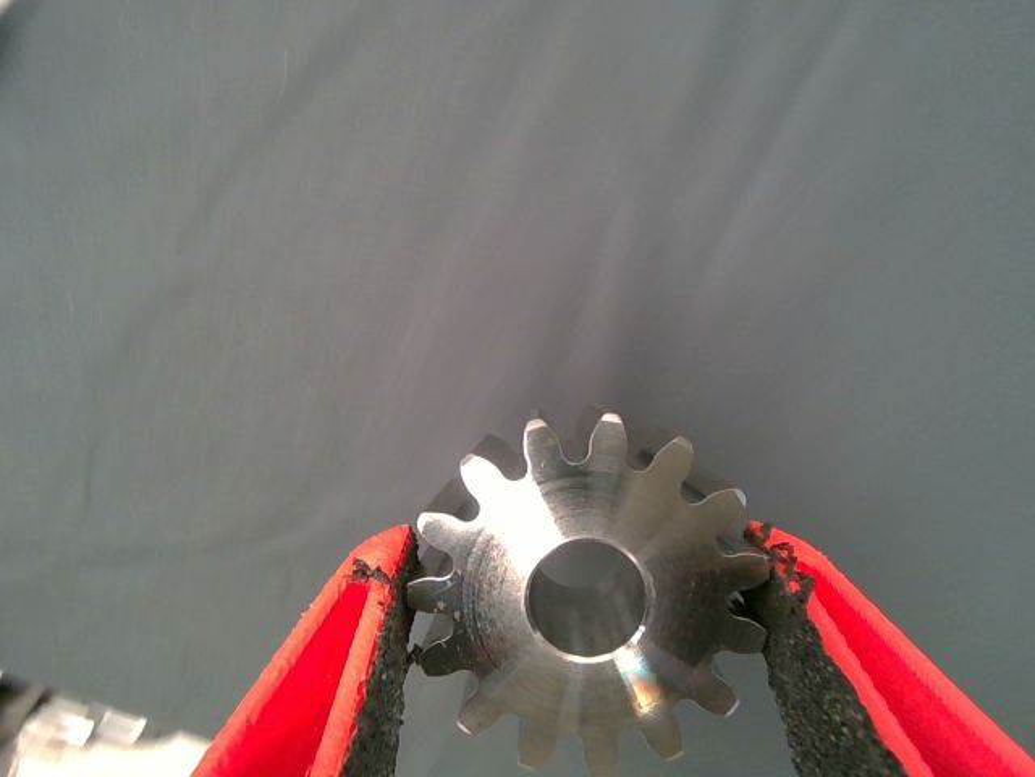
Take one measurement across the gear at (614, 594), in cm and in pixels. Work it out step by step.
Real span ≈ 4.3 cm
Edge pixels: (409, 584), (731, 601)
Span in the image = √((731 - 409)² + (601 - 584)²) = 322 px
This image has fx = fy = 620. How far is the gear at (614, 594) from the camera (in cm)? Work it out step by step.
Distance = focal length × real span / span in the image = 620 × 4.3 / 322 = 8.3 cm
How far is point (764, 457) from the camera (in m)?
0.239
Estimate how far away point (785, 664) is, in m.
0.080
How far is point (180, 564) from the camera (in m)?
0.236
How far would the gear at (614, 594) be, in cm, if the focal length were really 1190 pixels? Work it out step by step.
Distance = focal length × real span / span in the image = 1190 × 4.3 / 322 = 15.9 cm
